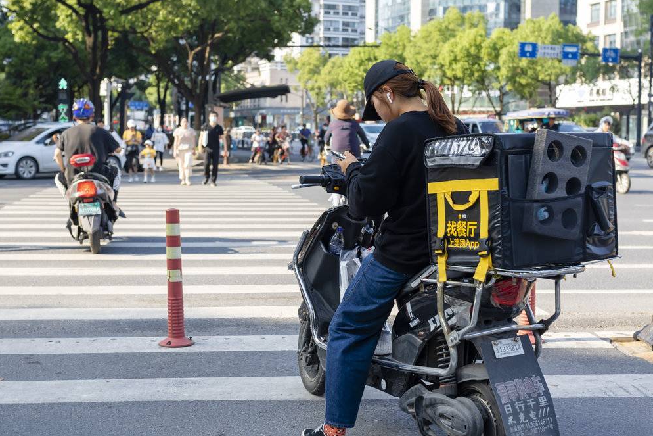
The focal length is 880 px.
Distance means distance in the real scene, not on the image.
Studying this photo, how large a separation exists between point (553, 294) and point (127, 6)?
21.3 m

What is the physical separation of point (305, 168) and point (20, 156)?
11285 millimetres

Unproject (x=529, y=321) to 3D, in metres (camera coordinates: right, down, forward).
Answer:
(0.89, 0.45, 3.85)

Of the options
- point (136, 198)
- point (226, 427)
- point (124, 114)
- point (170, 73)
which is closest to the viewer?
point (226, 427)

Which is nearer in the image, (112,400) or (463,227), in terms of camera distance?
(463,227)

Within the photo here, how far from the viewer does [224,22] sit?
1331 inches

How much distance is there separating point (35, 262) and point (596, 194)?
7.21 meters

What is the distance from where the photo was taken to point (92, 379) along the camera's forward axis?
5145 mm

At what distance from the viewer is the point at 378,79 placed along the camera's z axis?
371 centimetres

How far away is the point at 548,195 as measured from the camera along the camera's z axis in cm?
332

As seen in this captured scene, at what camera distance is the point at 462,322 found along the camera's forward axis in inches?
137

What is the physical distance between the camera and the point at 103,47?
26594mm

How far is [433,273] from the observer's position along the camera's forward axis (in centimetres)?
359

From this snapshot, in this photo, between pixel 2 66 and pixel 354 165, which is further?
pixel 2 66

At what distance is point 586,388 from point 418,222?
6.24ft

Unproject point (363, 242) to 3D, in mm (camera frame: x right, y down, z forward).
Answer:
(182, 122, 4320)

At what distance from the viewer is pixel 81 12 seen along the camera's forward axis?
26391 mm

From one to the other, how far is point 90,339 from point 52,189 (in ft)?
46.3

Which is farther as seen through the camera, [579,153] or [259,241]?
[259,241]

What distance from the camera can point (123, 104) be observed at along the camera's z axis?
45.6 meters

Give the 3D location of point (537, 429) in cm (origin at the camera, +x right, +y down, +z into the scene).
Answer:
(82, 82, 342)

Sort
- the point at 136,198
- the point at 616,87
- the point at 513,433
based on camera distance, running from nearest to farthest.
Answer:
the point at 513,433 < the point at 136,198 < the point at 616,87

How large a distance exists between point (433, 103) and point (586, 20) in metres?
74.8
